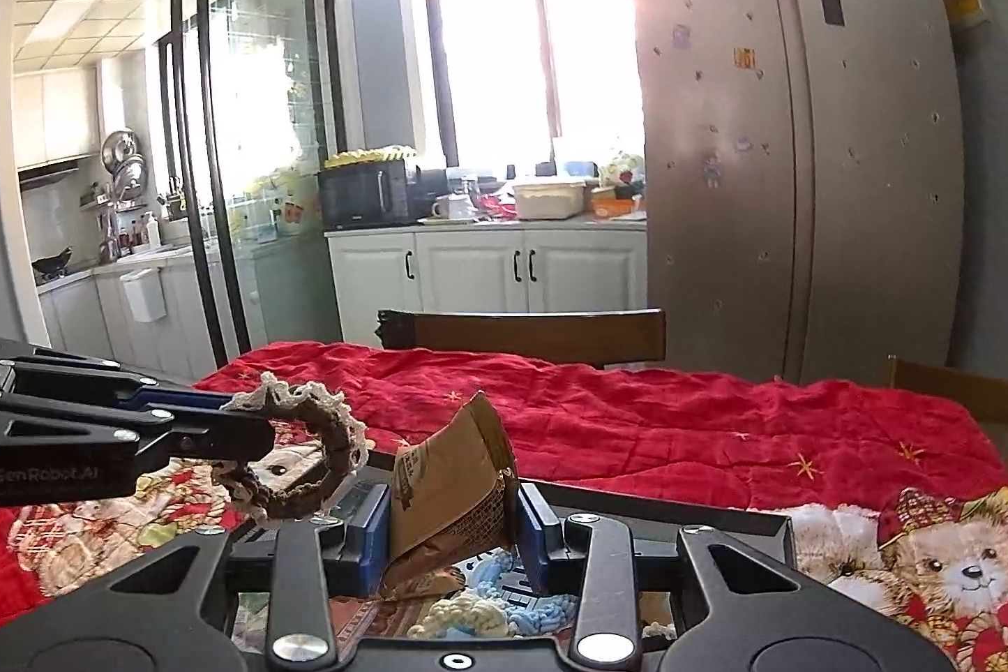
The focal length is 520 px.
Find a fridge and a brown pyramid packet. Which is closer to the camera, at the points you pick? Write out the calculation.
Fridge: at (797, 58), depth: about 88.9 cm
Brown pyramid packet: at (452, 483), depth: about 12.8 cm
Depths: 12.8 < 88.9
Closer to the camera: brown pyramid packet
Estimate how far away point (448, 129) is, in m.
2.26
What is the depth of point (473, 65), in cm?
210.4
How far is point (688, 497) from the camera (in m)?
0.35
